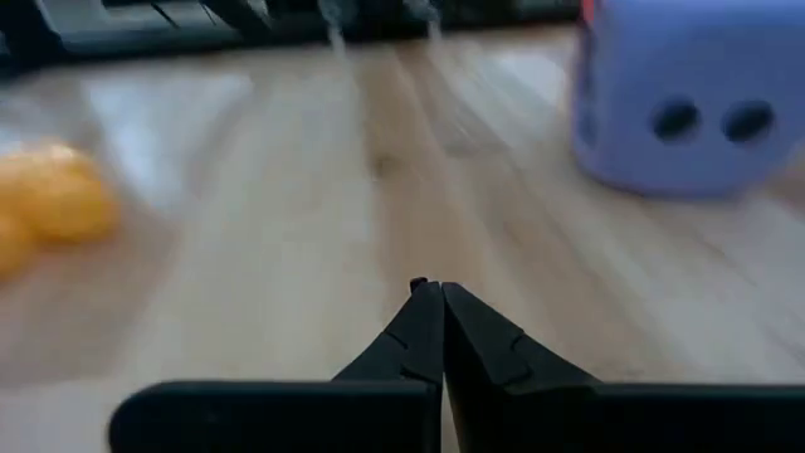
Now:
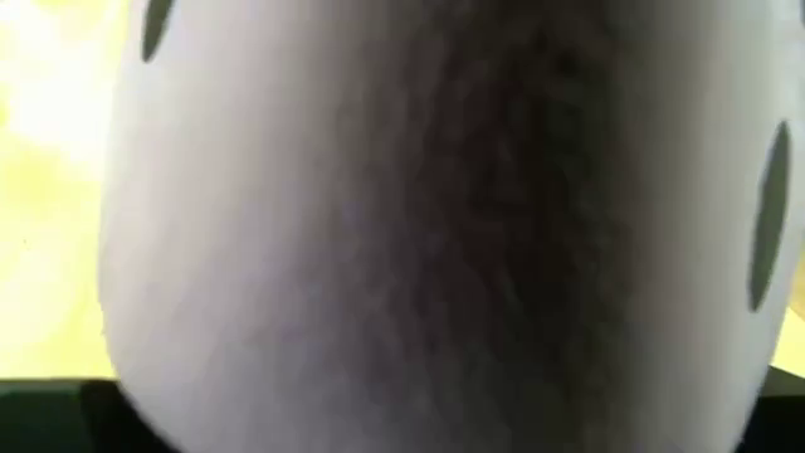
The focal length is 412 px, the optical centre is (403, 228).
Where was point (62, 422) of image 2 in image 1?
on the gripper
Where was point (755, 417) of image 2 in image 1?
on the gripper
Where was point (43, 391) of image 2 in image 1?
on the gripper
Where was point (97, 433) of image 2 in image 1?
on the gripper
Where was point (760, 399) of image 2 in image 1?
on the gripper
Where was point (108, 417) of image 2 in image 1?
on the gripper
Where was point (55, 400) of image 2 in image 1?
on the gripper
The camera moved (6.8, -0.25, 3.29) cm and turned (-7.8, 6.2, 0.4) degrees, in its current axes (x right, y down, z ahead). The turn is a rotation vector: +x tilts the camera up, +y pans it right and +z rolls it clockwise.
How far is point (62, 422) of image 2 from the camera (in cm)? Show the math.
Match in image 1: it moves with the camera, so can't triangulate
Depth ~ 3.6 cm
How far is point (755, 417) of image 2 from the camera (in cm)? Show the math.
Match in image 1: it moves with the camera, so can't triangulate
Depth ~ 5.2 cm
